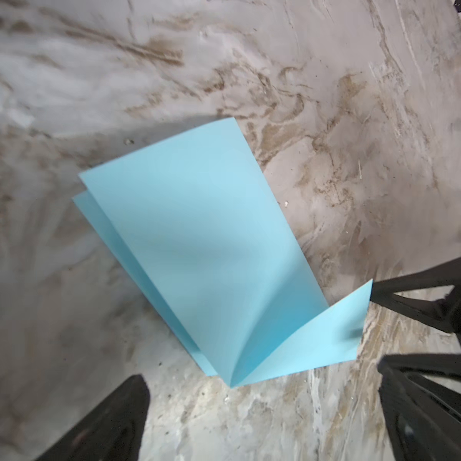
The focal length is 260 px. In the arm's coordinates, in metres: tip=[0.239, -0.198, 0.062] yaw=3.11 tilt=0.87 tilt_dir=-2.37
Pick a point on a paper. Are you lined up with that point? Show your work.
Paper: pixel (179, 205)
Spot straight below the gripper: (208, 364)
Error right in the picture ≈ -0.016 m
Error up in the picture ≈ 0.070 m
Picture right, in the arm's axes = (cos(yaw), sin(yaw)) = (cos(3.11), sin(3.11)) = (-1.000, 0.032)
Picture up, in the arm's axes = (-sin(yaw), cos(yaw)) = (-0.032, -1.000)
Move = error right · picture right + error up · picture up = -0.016 · (-1.000, 0.032) + 0.070 · (-0.032, -1.000) = (0.014, -0.071) m
Goal = tip + move = (0.239, -0.198) + (0.014, -0.071) = (0.253, -0.269) m
Distance to move = √(0.014² + (-0.071)²) = 0.072 m
Lined up (within 0.02 m)? 0.072 ≥ 0.02, so no
